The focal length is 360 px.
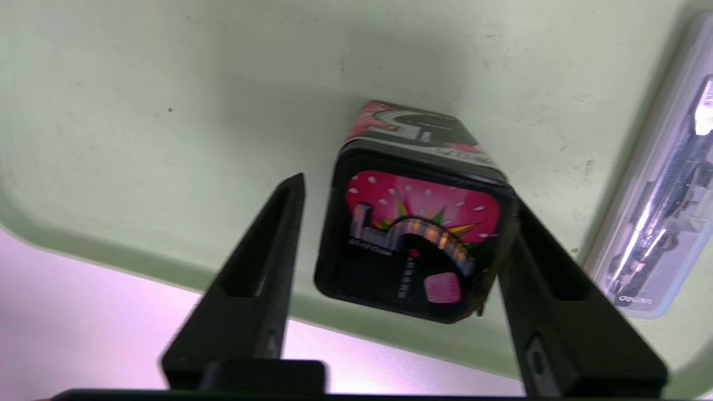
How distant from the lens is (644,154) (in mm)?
140

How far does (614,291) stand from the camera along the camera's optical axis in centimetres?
16.3

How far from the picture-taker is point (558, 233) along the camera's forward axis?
0.167 m

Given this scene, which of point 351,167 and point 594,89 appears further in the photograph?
point 594,89

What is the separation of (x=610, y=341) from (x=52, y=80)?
0.724 ft

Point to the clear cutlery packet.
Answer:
[663,211]

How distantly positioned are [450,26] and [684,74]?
0.084m

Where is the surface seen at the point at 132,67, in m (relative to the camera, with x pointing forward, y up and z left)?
(0.153, 0.058, 0.097)

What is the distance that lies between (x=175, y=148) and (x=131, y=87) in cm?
3.1

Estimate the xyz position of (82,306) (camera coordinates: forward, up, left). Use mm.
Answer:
(214, -62, 165)

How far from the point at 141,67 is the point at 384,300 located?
14.3 centimetres

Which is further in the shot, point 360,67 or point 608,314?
point 360,67

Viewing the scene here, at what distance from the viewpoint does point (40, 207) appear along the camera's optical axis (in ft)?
0.611

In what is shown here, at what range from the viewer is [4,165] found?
0.178 metres

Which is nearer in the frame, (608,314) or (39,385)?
(608,314)

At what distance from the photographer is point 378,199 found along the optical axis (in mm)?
81

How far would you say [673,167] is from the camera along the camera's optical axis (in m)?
0.138

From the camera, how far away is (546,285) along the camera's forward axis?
0.280 ft
